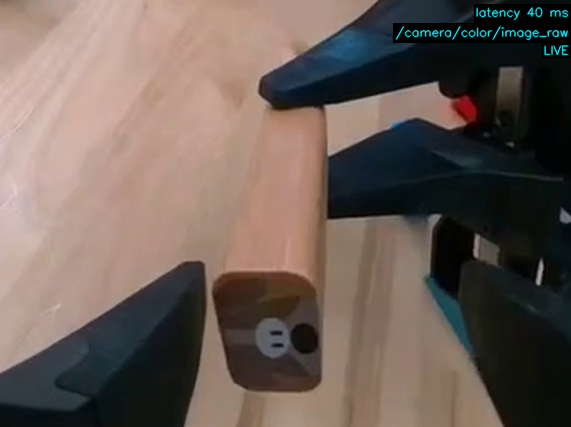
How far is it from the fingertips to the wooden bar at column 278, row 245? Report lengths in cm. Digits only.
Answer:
2.6
